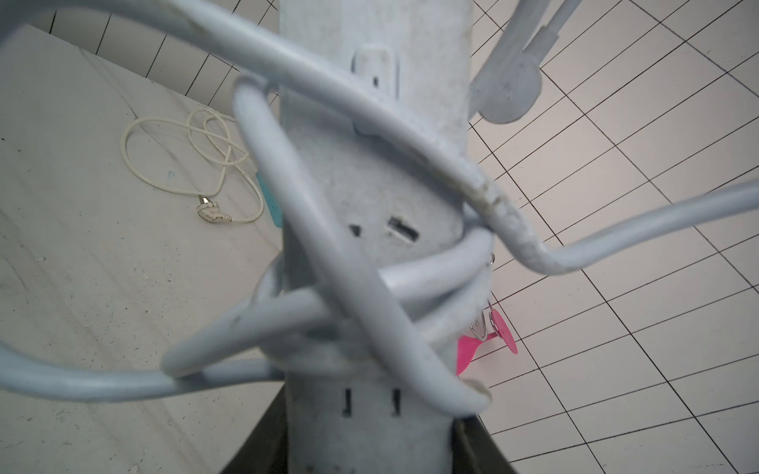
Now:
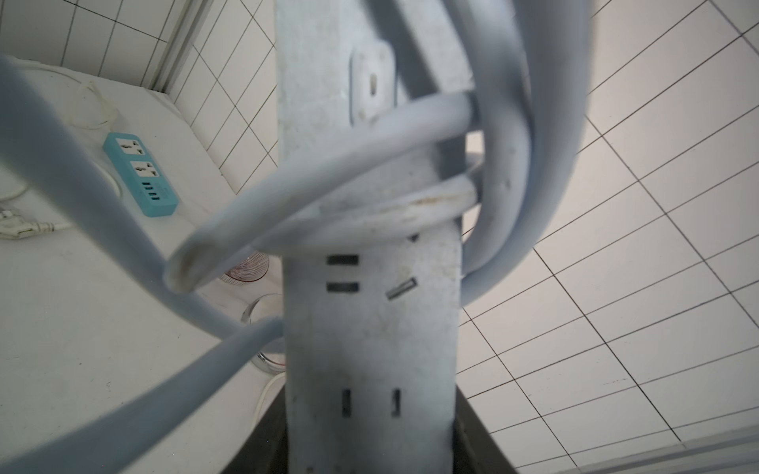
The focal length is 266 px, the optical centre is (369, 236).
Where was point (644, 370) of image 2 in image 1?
out of view
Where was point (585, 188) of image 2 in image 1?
[661, 255]
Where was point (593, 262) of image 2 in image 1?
[674, 327]
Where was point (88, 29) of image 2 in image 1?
hidden
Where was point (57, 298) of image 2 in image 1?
[225, 266]
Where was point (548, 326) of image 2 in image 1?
[624, 389]
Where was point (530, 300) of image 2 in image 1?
[604, 357]
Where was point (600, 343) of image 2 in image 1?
[687, 417]
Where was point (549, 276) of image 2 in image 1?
[625, 336]
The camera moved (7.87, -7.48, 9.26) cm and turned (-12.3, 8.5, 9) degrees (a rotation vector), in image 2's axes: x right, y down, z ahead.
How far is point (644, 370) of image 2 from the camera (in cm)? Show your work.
In image 1: out of view, so can't triangulate
Depth ≈ 40.6 cm
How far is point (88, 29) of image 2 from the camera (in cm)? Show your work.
In image 1: hidden, so can't triangulate
Depth ≈ 52.3 cm
